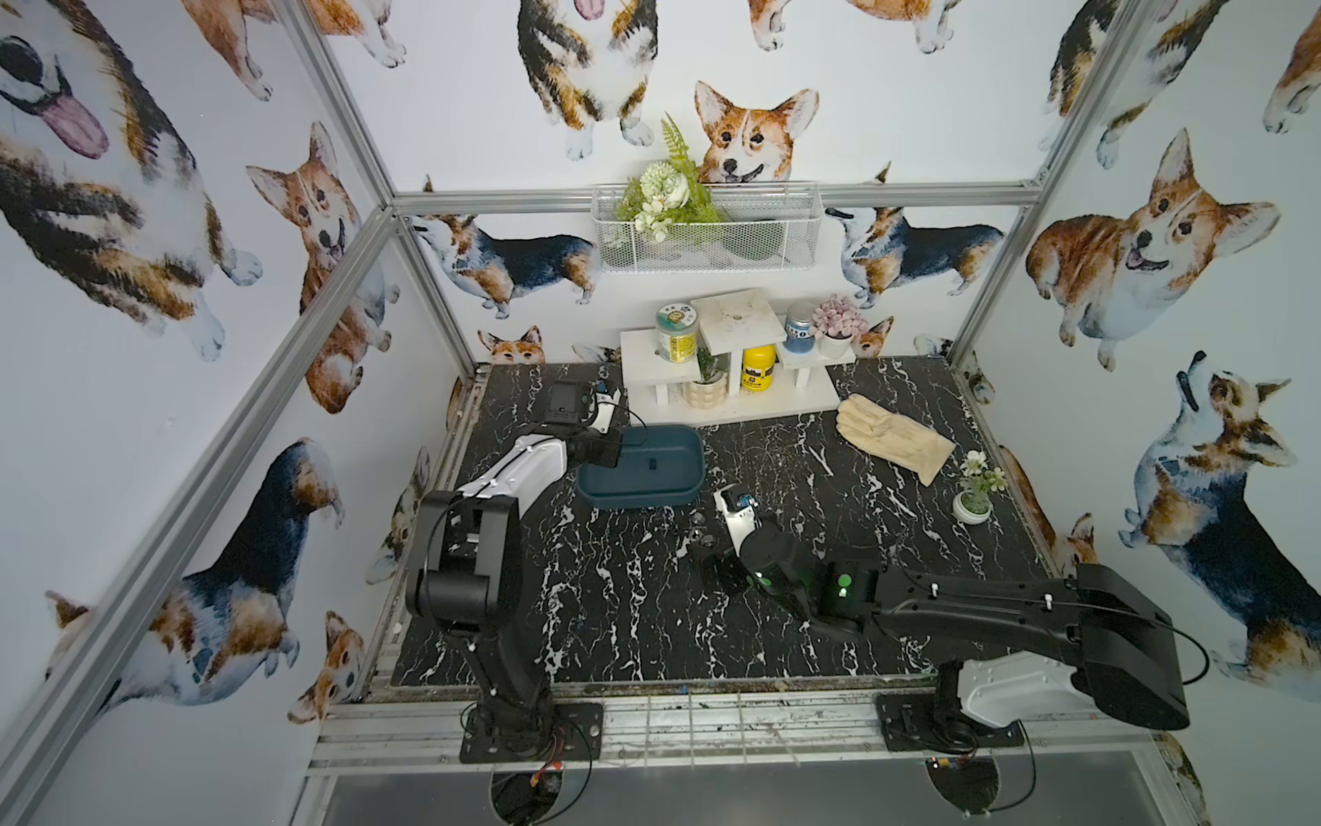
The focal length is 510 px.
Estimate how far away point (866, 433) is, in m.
1.097
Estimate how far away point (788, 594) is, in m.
0.598
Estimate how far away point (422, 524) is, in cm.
49.8
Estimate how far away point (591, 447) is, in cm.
82.6
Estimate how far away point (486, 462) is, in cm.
106.4
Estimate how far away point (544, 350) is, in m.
1.249
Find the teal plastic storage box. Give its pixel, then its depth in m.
(664, 467), 1.054 m
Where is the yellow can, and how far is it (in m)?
(759, 362), 1.095 m
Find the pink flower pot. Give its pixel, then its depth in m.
(835, 324), 0.946 m
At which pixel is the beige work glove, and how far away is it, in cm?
(909, 445), 108.4 cm
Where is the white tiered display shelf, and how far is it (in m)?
(743, 364), 1.098 m
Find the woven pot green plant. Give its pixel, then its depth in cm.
(709, 392), 108.1 cm
